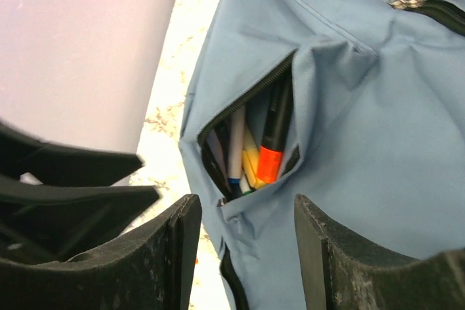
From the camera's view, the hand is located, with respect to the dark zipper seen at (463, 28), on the left.
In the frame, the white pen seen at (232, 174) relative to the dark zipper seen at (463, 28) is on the left.
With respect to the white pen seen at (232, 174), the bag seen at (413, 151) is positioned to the right in the frame.
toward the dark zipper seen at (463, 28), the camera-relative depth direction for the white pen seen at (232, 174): closer
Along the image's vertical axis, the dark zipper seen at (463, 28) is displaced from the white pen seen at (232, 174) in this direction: up.
